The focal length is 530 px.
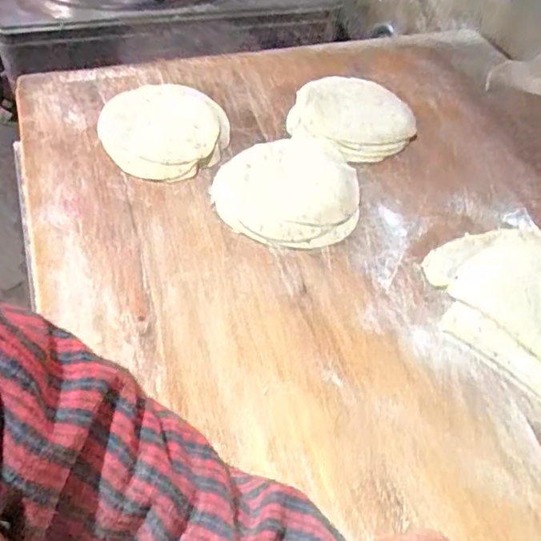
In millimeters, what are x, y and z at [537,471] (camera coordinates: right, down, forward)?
(238, 180, 474)

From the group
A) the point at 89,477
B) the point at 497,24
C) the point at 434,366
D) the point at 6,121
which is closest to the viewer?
the point at 89,477

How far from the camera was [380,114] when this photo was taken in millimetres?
737

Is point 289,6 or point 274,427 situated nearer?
point 274,427

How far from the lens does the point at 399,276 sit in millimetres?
599

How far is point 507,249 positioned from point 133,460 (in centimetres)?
49.3

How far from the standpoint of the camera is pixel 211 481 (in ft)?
1.066

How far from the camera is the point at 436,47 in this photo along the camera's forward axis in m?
0.892

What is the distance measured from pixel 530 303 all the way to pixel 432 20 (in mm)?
688

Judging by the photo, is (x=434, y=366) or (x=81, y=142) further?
(x=81, y=142)

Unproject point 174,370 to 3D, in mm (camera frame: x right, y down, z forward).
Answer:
(-93, 96, 514)

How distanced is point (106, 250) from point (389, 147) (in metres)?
0.390

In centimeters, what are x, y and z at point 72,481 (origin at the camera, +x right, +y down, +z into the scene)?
(-10.5, 11.2, 28.1)

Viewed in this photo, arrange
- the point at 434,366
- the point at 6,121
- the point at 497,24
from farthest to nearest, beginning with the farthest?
the point at 6,121 → the point at 497,24 → the point at 434,366

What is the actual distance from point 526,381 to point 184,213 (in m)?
0.414

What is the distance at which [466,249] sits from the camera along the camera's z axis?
0.614 meters

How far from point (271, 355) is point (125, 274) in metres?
0.185

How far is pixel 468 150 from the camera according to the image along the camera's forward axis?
0.726 metres

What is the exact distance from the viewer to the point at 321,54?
0.866 metres

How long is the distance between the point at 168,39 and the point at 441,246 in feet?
3.026

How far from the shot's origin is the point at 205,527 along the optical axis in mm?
306

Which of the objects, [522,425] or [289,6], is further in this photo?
[289,6]

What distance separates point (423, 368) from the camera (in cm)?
53.4
